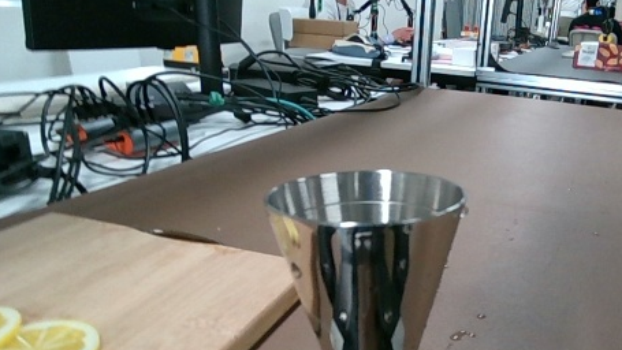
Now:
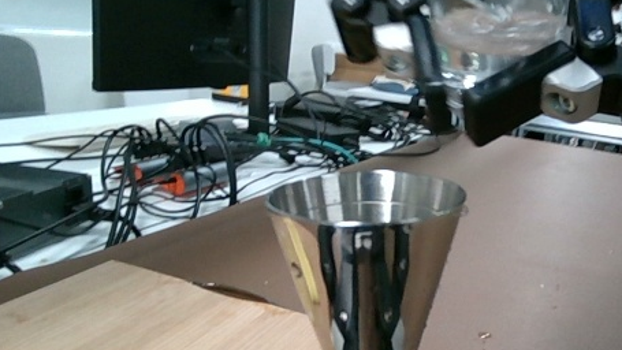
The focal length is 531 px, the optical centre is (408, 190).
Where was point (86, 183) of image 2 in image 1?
[23, 141]
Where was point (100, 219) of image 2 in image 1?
[40, 176]
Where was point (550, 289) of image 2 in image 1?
[508, 223]
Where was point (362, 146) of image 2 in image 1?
[321, 105]
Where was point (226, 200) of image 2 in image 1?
[177, 156]
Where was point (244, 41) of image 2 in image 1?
out of view
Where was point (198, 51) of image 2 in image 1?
[141, 8]
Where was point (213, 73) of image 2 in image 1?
[160, 31]
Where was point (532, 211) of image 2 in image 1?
[492, 156]
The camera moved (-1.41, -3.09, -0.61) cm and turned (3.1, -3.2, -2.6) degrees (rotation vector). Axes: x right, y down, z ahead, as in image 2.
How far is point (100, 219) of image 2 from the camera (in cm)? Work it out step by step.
Match in image 1: (40, 176)
Lens distortion: small
Without the rotation = (40, 176) rotated by (-3.1, 3.2, 2.6) degrees = (83, 189)
Disparity in y = 189 − 219 = -30 px
Pixels from centre = 189 − 190 = -1 px
Depth = (focal length × move down − pixels from centre × move ahead) ÷ disparity = (531 × (-3.09) − (-1) × (-0.61)) ÷ (-30) = (-1640.79 − 0.61) ÷ (-30) = -1641.4 ÷ (-30) = 54.7 cm
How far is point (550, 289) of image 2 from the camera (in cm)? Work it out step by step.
Match in image 1: (508, 223)
Lens distortion: small
Without the rotation = (508, 223) rotated by (-3.1, 3.2, 2.6) degrees = (537, 258)
Disparity in y = 258 − 289 = -31 px
Pixels from centre = 258 − 190 = 68 px
Depth = (focal length × move down − pixels from centre × move ahead) ÷ disparity = (531 × (-3.09) − 68 × (-0.61)) ÷ (-31) = (-1640.79 − (-41.48)) ÷ (-31) = -1599.31 ÷ (-31) = 51.6 cm
